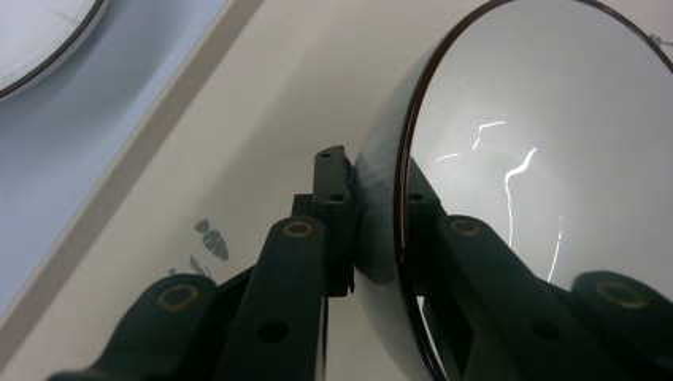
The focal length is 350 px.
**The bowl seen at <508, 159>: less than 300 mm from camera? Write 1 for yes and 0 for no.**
1

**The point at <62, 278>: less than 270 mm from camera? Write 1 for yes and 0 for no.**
1

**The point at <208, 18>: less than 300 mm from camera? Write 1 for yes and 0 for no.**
1

